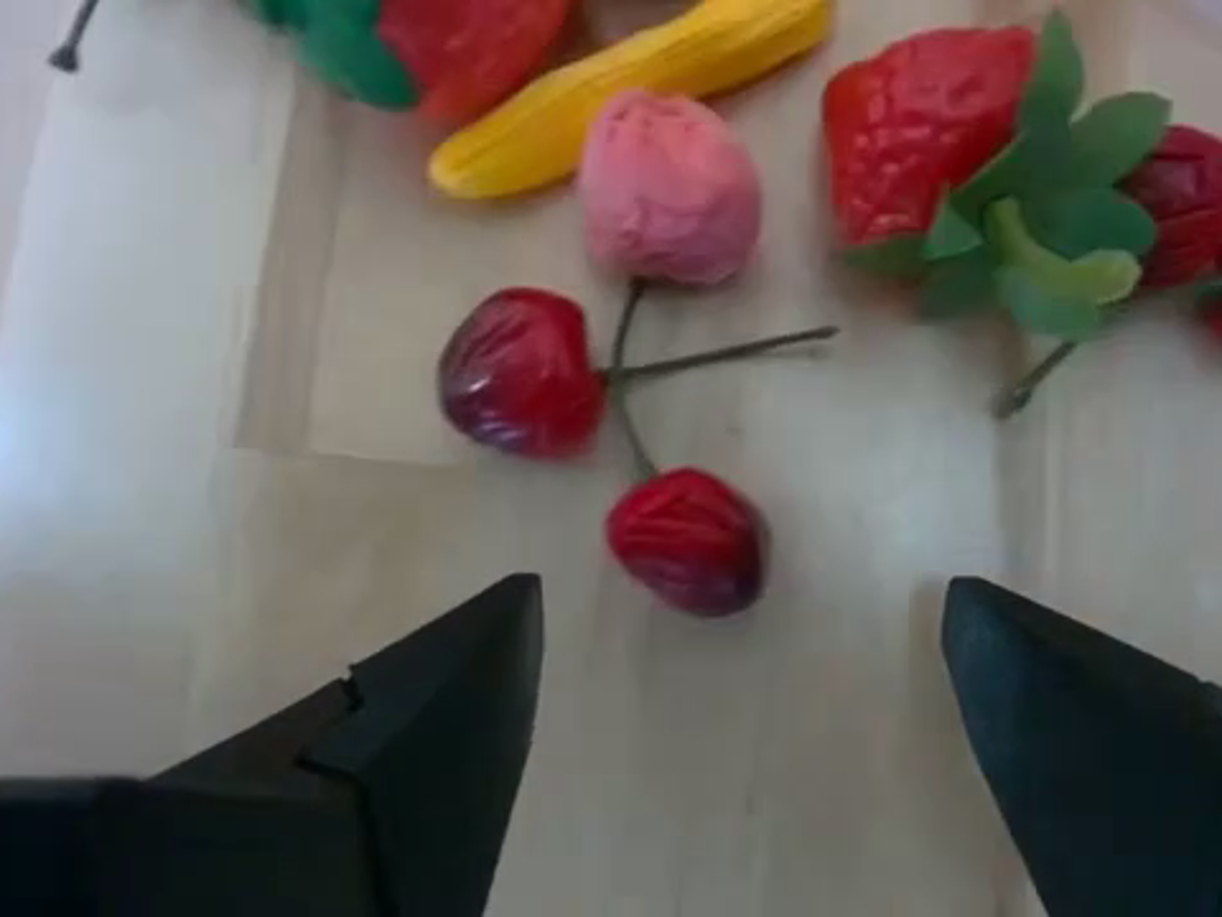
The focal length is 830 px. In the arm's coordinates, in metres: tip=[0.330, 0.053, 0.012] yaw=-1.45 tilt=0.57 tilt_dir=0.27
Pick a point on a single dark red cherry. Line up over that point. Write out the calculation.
Single dark red cherry: at (686, 541)
Spot straight below the gripper: (747, 611)
Error right in the picture ≈ -0.008 m
Error up in the picture ≈ 0.009 m
Picture right, in the arm's axes = (cos(yaw), sin(yaw)) = (cos(-1.45), sin(-1.45)) = (0.121, -0.993)
Picture up, in the arm's axes = (-sin(yaw), cos(yaw)) = (0.993, 0.121)
Move = error right × picture right + error up × picture up = -0.008 × (0.121, -0.993) + 0.009 × (0.993, 0.121) = (0.008, 0.009) m
Target = tip + move = (0.330, 0.053) + (0.008, 0.009) = (0.338, 0.062) m
Length of the move = √(0.008² + 0.009²) = 0.012 m
Lined up already (within 0.02 m)? 0.012 < 0.02, so yes
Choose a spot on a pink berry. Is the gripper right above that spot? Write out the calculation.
Pink berry: at (665, 189)
Spot straight below the gripper: (747, 611)
Error right in the picture ≈ -0.009 m
Error up in the picture ≈ 0.055 m
Picture right, in the arm's axes = (cos(yaw), sin(yaw)) = (cos(-1.45), sin(-1.45)) = (0.121, -0.993)
Picture up, in the arm's axes = (-sin(yaw), cos(yaw)) = (0.993, 0.121)
Move = error right × picture right + error up × picture up = -0.009 × (0.121, -0.993) + 0.055 × (0.993, 0.121) = (0.054, 0.016) m
Target = tip + move = (0.330, 0.053) + (0.054, 0.016) = (0.384, 0.069) m
Length of the move = √(0.054² + 0.016²) = 0.056 m
Lined up (within 0.02 m)? 0.056 ≥ 0.02, so no
